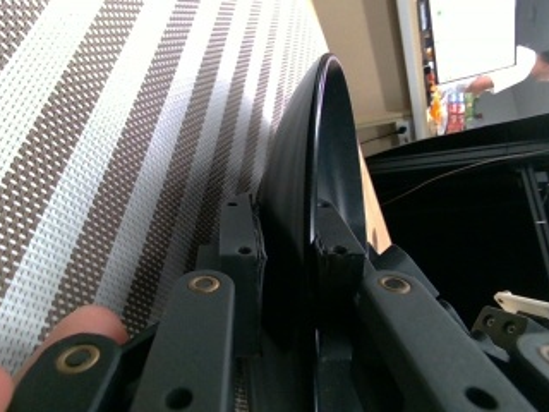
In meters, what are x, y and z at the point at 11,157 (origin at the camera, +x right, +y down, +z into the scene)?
(-0.058, -0.011, 0.077)

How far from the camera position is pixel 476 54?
173.0cm

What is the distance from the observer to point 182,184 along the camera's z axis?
0.445 feet

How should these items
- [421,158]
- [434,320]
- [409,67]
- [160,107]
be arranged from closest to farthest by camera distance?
[434,320] → [160,107] → [421,158] → [409,67]

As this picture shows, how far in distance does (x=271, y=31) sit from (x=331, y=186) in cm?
10.4

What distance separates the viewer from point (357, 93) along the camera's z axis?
1833mm

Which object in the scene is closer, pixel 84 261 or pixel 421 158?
pixel 84 261

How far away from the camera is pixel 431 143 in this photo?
158.4cm

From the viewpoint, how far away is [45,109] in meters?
0.086

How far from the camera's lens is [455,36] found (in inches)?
66.08

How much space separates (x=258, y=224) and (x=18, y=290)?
0.058 metres

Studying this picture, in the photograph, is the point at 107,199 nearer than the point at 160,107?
Yes

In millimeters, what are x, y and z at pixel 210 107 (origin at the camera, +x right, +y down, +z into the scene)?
(-28, -42, 158)

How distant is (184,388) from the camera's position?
48mm

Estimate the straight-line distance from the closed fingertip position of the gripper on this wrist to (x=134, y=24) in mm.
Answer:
81

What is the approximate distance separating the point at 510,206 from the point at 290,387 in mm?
1606

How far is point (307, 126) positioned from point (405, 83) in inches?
73.43

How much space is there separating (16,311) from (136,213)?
0.044 metres

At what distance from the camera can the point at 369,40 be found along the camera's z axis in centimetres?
162.0

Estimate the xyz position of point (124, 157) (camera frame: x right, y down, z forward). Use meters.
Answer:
(-0.046, -0.015, 0.109)

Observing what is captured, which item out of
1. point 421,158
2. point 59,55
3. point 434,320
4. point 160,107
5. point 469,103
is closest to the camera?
point 434,320

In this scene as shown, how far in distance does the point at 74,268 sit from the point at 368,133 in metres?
1.991

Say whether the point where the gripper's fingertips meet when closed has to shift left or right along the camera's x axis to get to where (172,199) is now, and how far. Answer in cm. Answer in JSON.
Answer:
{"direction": "left", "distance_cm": 3.6}

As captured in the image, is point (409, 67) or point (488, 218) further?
point (409, 67)

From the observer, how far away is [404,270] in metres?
0.233

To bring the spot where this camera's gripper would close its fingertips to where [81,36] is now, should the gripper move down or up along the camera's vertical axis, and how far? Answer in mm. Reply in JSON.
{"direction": "up", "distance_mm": 54}

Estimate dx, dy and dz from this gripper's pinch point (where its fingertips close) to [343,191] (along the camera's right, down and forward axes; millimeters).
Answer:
(43, -17, 123)
